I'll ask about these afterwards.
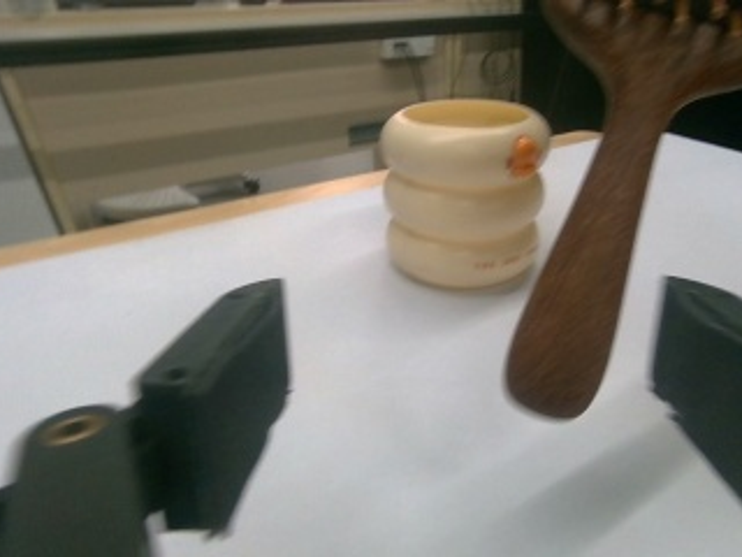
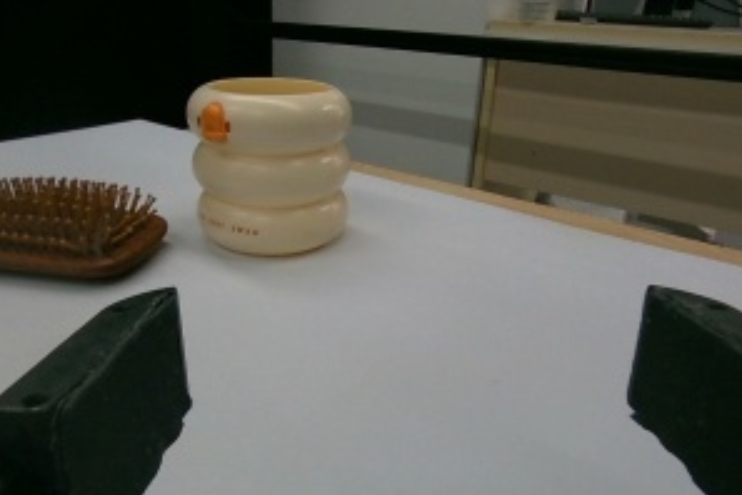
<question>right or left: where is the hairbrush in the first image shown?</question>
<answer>right</answer>
